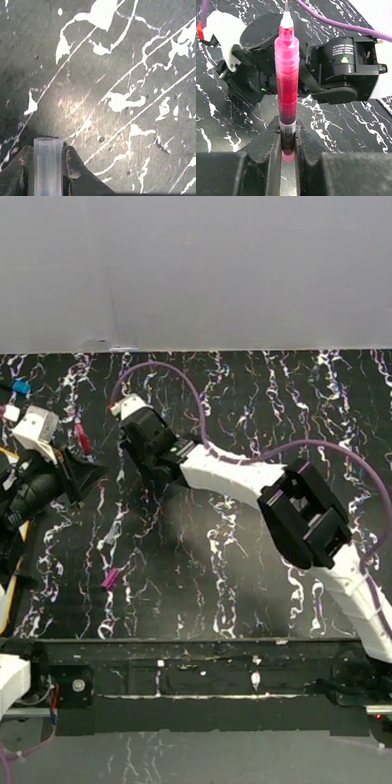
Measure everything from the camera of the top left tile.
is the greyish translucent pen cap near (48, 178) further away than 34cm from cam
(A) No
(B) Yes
(A)

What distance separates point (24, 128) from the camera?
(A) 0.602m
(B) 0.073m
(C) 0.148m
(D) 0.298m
(C)

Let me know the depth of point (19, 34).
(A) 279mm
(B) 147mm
(B)

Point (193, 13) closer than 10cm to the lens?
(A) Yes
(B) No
(B)

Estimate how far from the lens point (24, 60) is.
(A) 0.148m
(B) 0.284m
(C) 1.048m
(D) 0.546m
(A)

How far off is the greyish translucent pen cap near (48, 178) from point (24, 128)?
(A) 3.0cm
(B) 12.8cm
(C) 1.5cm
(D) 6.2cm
(A)

